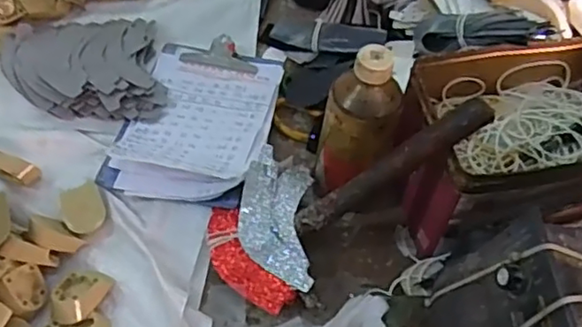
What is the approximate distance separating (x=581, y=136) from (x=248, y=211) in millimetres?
312

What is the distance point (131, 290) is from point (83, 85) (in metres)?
0.235

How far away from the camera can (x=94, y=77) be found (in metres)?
0.679

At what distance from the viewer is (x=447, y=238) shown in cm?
56.9

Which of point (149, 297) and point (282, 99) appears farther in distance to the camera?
point (282, 99)

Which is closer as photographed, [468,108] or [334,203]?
[468,108]

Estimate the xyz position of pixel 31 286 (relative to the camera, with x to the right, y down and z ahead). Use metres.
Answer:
(-0.229, 0.109, 0.550)

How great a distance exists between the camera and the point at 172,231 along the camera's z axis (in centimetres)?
60.6

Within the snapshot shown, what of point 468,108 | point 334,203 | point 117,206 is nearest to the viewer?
point 468,108

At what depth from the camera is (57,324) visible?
0.540 m

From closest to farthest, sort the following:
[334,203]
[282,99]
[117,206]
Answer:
[334,203]
[117,206]
[282,99]

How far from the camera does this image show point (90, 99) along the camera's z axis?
26.55 inches

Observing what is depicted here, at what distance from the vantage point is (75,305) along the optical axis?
543mm

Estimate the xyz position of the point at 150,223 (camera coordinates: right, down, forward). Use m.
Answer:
(-0.138, 0.059, 0.612)

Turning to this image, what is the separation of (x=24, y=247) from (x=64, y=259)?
3.9 cm

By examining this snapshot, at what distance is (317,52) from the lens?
2.419ft

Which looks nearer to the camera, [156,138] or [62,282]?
[62,282]

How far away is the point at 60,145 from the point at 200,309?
0.780 ft

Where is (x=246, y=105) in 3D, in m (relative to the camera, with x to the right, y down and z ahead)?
(-0.050, -0.064, 0.690)

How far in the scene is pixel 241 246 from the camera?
23.03 inches

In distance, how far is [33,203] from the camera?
64.0 centimetres

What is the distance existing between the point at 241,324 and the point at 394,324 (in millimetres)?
146

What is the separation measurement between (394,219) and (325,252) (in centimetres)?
8.1
